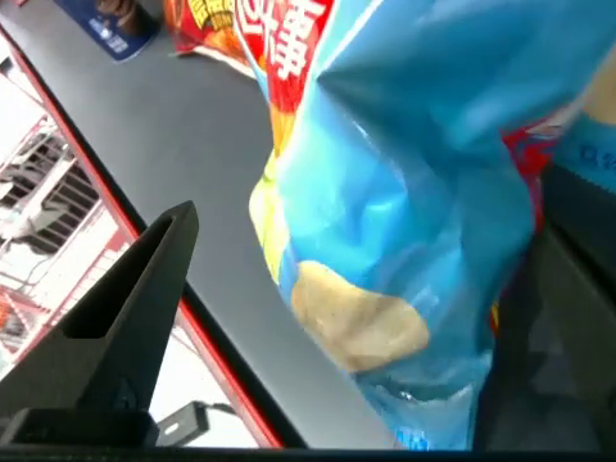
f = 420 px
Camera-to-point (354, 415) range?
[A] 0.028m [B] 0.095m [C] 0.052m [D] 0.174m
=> [D] 0.174m
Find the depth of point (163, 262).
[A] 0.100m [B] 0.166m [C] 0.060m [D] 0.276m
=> [A] 0.100m
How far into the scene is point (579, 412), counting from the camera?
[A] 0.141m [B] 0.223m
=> [A] 0.141m
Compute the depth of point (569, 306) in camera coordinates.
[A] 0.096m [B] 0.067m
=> [A] 0.096m
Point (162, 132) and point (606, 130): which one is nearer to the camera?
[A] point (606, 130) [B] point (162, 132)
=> [A] point (606, 130)
